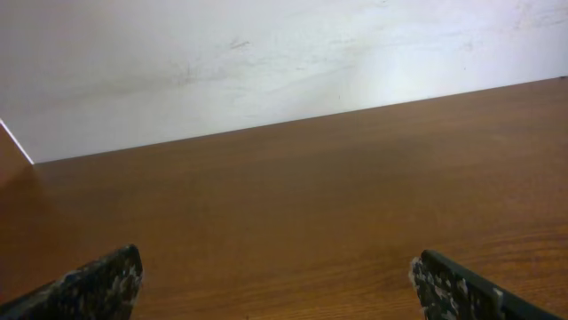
the white wall near column 266, row 54 distance to camera (meters):
0.57
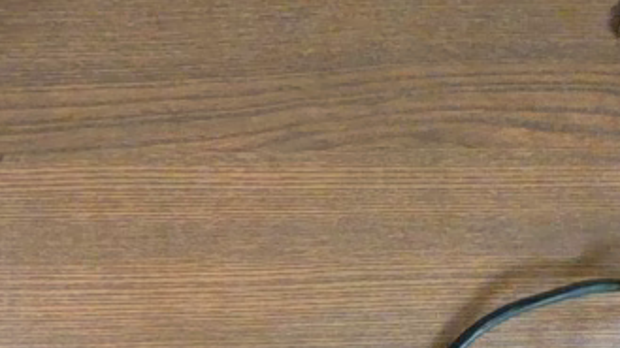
point column 293, row 234 distance to camera (meters):
0.29
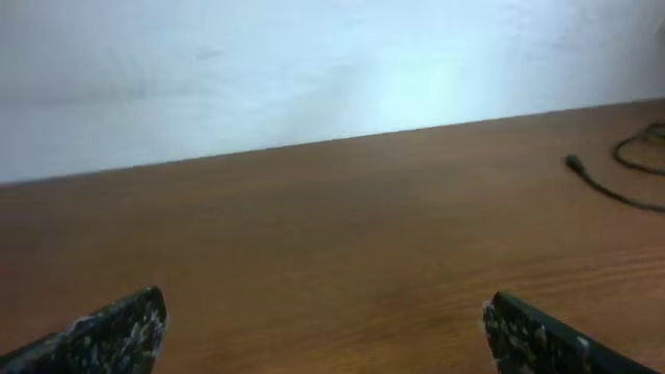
point column 527, row 165 distance to camera (meters):
0.52
